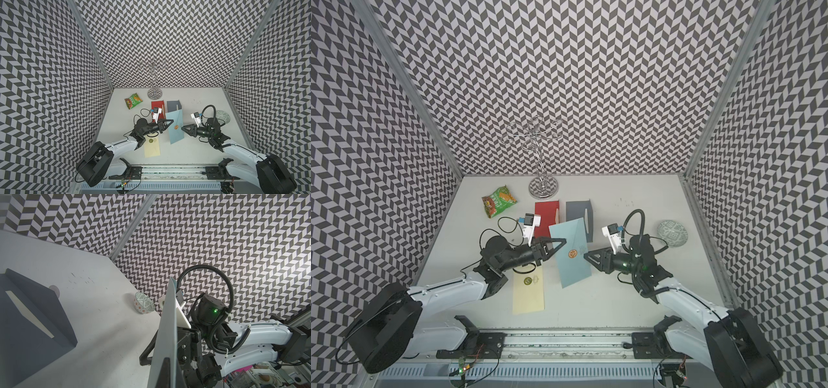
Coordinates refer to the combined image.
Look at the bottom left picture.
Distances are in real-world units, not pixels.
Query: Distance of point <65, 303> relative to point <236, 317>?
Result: about 78.8 centimetres
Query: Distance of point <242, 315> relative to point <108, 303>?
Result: about 70.8 centimetres
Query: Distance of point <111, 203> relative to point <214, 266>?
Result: about 60.1 centimetres
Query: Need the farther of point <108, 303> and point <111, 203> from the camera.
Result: point <111, 203>
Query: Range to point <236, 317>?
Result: about 64.6 centimetres
